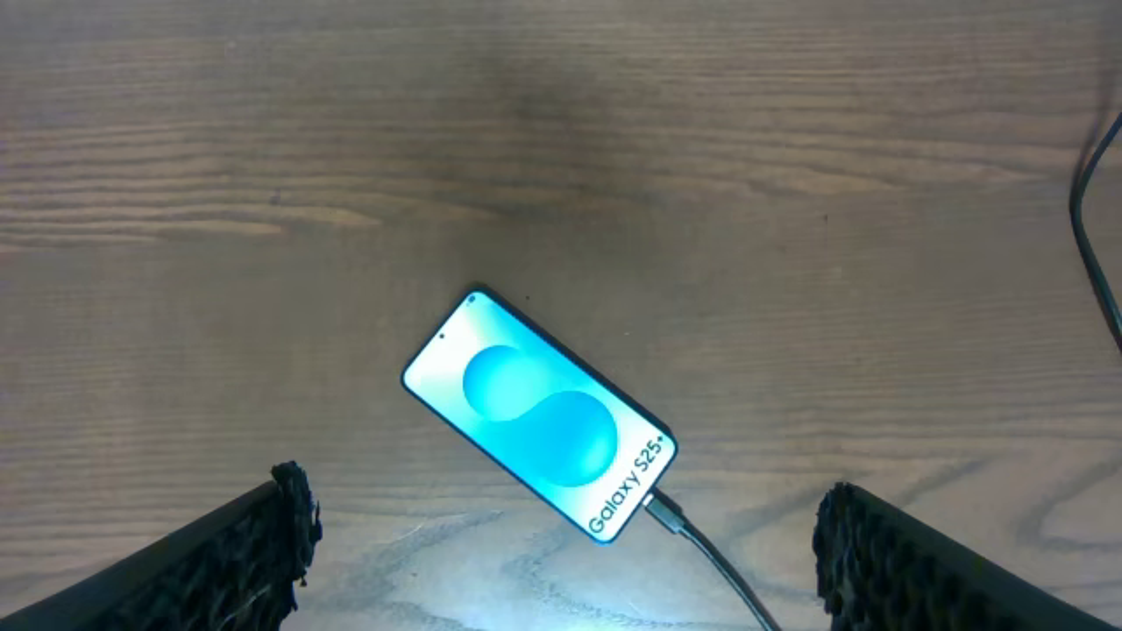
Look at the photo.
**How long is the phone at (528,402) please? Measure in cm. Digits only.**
15.5

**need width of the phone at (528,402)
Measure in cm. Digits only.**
7.7

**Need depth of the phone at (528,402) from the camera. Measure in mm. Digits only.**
334

